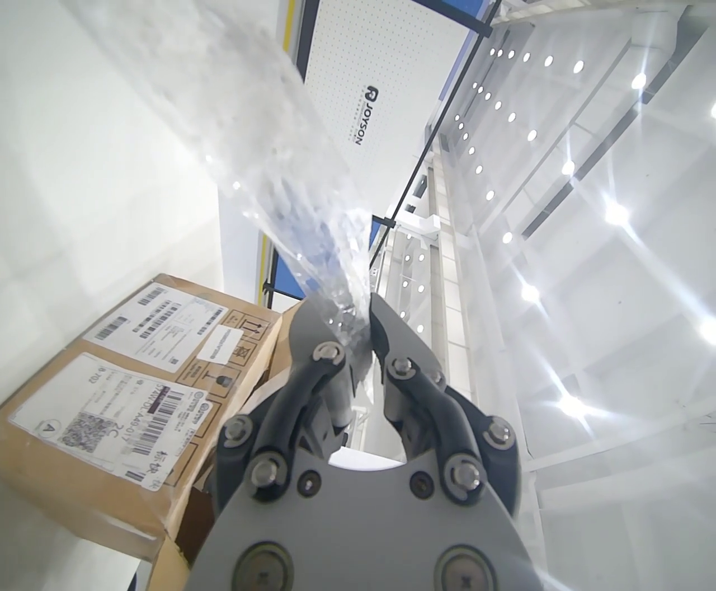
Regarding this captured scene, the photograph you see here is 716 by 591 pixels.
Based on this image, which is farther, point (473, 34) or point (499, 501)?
point (473, 34)

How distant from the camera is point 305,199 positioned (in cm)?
9.0

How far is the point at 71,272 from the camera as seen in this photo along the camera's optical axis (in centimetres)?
20.9

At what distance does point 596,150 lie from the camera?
386.7 cm

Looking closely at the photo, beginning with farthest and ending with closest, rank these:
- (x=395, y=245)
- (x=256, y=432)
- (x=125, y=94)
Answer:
(x=395, y=245) → (x=125, y=94) → (x=256, y=432)

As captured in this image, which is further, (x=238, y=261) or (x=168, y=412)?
(x=238, y=261)

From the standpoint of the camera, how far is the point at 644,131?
3.202m

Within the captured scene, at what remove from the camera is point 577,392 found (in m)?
3.996

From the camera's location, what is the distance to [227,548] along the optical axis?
4.7 centimetres

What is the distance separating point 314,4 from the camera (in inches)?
61.47

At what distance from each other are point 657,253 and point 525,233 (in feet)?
8.083

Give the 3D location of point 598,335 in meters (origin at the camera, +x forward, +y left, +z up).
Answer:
(3.811, -3.437, -0.596)

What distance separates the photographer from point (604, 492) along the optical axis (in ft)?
10.881

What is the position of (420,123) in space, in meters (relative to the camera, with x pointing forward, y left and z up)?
(1.944, -0.402, 1.273)

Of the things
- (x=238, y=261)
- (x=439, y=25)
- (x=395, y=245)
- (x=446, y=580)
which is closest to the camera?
(x=446, y=580)

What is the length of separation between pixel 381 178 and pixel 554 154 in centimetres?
435.7

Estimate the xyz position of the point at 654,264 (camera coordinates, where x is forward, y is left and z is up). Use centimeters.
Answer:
(306.2, -357.7, 38.5)

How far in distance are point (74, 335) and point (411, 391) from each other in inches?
12.74

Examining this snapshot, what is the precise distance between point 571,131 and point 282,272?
5273 millimetres

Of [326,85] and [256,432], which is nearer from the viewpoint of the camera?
[256,432]

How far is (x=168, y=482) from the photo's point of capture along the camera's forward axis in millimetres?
187

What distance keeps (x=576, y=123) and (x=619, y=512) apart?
581.0 cm

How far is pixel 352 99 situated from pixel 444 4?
779 mm
